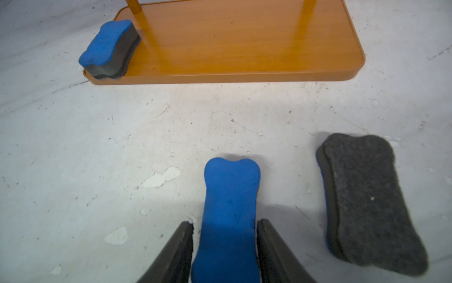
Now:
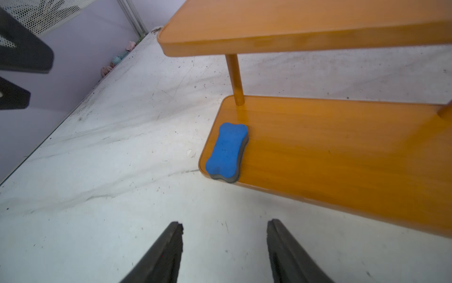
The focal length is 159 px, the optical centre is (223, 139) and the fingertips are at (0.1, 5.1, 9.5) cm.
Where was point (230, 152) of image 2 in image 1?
[108, 43]
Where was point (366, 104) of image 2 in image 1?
out of view
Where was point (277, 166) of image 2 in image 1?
[164, 56]
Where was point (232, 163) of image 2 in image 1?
[107, 51]
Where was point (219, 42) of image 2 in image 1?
out of view
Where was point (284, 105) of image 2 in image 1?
[180, 7]
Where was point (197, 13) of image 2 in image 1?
out of view
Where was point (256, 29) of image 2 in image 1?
out of view
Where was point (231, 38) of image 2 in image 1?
out of view
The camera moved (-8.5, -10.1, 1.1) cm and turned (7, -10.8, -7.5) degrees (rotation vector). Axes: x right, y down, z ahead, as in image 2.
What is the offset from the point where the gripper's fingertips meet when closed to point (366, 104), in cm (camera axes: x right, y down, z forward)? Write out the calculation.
In image 1: out of view, so can't triangulate
Depth by eye ≈ 20.6 cm
Right of the camera ≈ 18.7 cm
Down from the camera ≈ -4.1 cm
From the fingertips = (right, down, depth) - fingertips = (18.7, -4.1, 20.6) - (0.1, 5.1, 9.5) = (18.6, -9.2, 11.1) cm
If I closed now, would that point be between the fingertips? no
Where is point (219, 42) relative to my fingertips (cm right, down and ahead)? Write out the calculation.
In image 1: out of view, so can't triangulate
Depth by eye ≈ 10.4 cm
Right of the camera ≈ -0.3 cm
Down from the camera ≈ -5.9 cm
From the fingertips = (right, down, depth) - fingertips = (-0.3, -5.9, 10.4) - (0.1, 5.1, 9.5) = (-0.4, -11.0, 0.9) cm
If I closed now, would that point be between the fingertips? no
